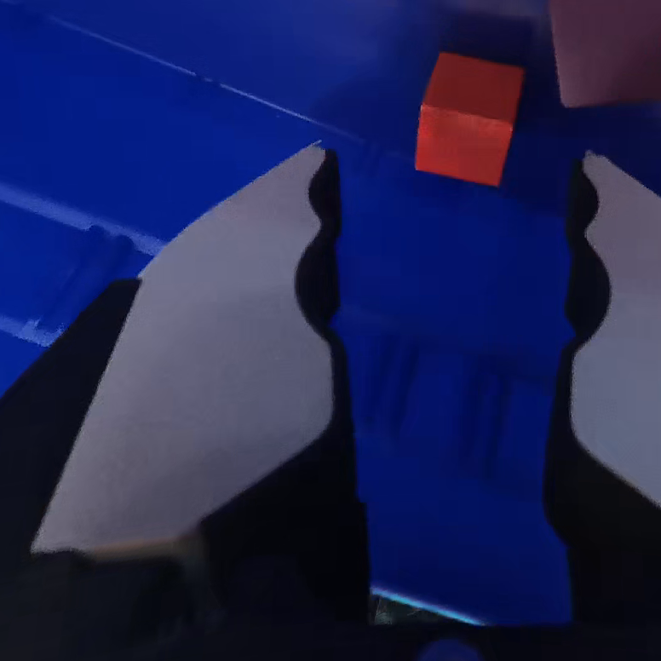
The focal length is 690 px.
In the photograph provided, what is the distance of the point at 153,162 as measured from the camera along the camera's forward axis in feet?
0.555

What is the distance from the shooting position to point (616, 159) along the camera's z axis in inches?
6.19

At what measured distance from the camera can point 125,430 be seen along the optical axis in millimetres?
80

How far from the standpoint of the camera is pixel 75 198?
0.163m

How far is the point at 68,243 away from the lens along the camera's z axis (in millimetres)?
160

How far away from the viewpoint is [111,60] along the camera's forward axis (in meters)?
0.178

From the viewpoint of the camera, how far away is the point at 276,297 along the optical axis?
9.3cm
